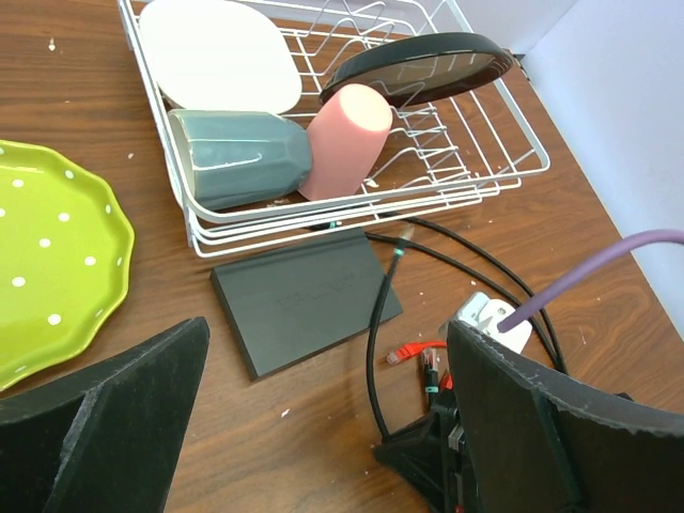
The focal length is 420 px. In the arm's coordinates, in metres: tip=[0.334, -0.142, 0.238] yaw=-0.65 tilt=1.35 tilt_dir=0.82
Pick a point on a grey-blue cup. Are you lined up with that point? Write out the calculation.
Grey-blue cup: pixel (241, 157)
Spot straight below the gripper: (224, 412)
Error right in the image ~ -0.025 m (measured parallel to the ground, though from here the point appears right of the landing spot)
Error up in the image ~ 0.175 m
Image right, in the arm's axes = (cos(yaw), sin(yaw)) = (cos(-0.65), sin(-0.65)) = (0.796, -0.605)
Image up, in the arm's axes = (-sin(yaw), cos(yaw)) = (0.605, 0.796)
Move = error right * image right + error up * image up = -0.025 * (0.796, -0.605) + 0.175 * (0.605, 0.796) = (0.086, 0.154) m
New position = tip + move = (0.334, -0.142) + (0.086, 0.154) = (0.420, 0.012) m
Length of the move = sqrt(0.086**2 + 0.154**2) = 0.176 m
Lined up (within 0.02 m)? 0.176 >= 0.02, so no
